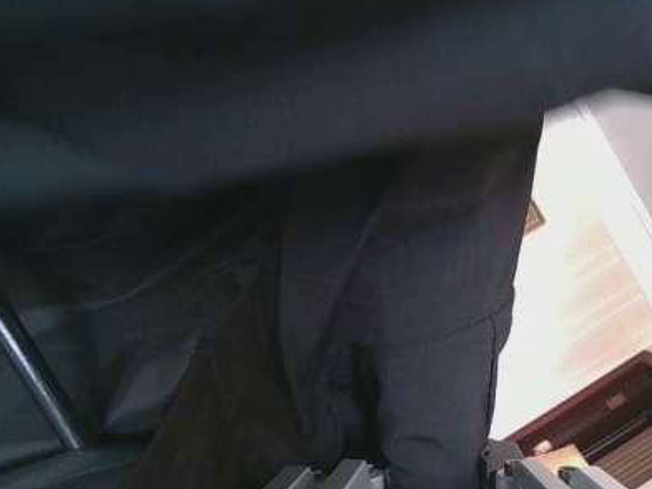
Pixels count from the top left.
From where this photo was taken, how far away is the spot at x=627, y=390? Tell me briefly.
Answer:
11.4 ft from the camera.
Guess how far the spot at x=636, y=350 is from the lens. Tell me briefly.
Answer:
Around 11.9 ft.
how about the spot at x=612, y=421, is it farther than 18 ft from the camera
Reply YES or NO.
Answer:
NO
Kindly provide the distance between the spot at x=612, y=421 and the spot at x=634, y=301. Tell me briefly.
Answer:
Somewhere around 2.3 ft.
What is the distance between the spot at x=627, y=390 and the spot at x=636, y=350, measured point to point? Tell me briefly.
Answer:
Somewhere around 0.9 ft.
what is distance of the spot at x=634, y=301 to the camera
Tell me briefly.
Answer:
Depth: 11.9 ft.
